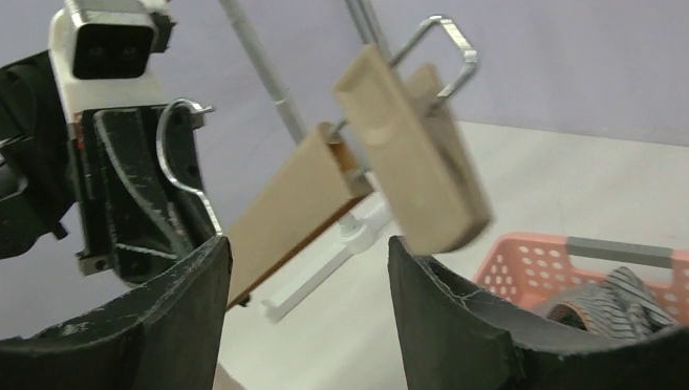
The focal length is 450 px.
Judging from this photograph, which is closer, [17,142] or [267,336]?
[17,142]

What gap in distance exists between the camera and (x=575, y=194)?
60.6 cm

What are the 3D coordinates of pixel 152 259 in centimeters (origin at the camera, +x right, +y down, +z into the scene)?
(-10.8, 3.6, 24.8)

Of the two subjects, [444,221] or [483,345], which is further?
[444,221]

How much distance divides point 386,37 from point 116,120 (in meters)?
0.761

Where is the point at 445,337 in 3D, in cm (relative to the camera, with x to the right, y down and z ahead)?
(1.9, 2.6, 8.6)

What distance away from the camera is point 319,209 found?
150 mm

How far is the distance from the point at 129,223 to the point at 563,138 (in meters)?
0.657

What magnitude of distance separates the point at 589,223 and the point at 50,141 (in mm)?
558

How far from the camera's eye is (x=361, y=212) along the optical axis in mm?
776

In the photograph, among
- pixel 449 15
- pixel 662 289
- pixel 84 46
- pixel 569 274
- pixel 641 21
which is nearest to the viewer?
pixel 84 46

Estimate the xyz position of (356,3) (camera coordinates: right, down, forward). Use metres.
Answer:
(0.021, -0.371, 0.879)

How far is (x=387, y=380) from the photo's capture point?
49.7cm

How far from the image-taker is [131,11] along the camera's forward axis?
9.25 inches

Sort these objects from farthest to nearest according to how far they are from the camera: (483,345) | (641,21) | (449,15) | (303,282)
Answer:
1. (449,15)
2. (303,282)
3. (641,21)
4. (483,345)

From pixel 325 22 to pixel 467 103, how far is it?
0.311 m

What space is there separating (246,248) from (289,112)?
43.7cm

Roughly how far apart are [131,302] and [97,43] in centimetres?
19.5

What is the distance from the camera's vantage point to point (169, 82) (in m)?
0.744

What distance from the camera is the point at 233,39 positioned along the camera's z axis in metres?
0.786

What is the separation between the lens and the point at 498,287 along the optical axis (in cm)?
47.3

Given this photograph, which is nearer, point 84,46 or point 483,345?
point 483,345

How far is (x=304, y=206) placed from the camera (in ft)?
0.508
